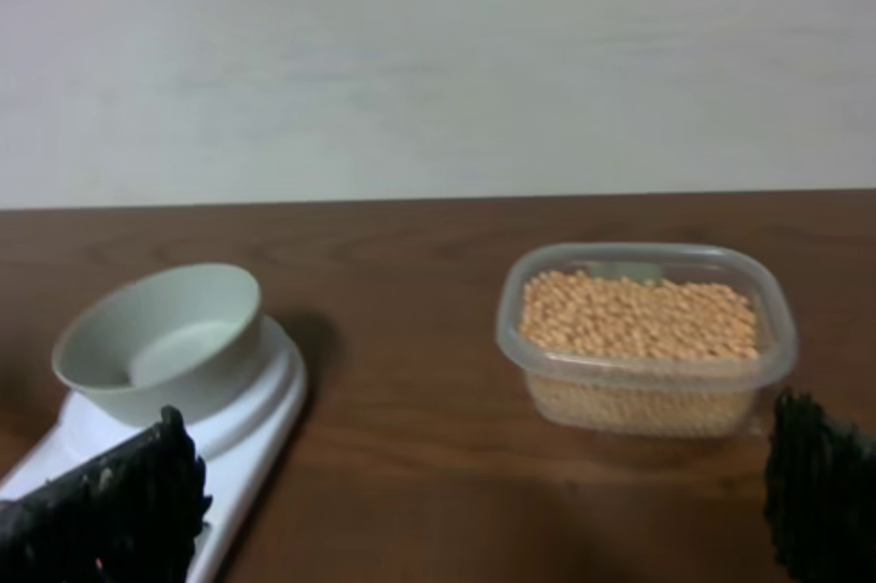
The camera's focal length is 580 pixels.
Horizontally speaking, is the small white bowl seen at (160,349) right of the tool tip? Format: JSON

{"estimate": false}

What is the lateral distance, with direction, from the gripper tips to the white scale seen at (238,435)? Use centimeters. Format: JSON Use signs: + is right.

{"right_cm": -13.9}

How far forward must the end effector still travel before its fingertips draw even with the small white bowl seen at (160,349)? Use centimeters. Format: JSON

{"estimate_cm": 26.2}

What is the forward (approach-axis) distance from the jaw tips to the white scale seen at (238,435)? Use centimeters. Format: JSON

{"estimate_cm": 19.2}

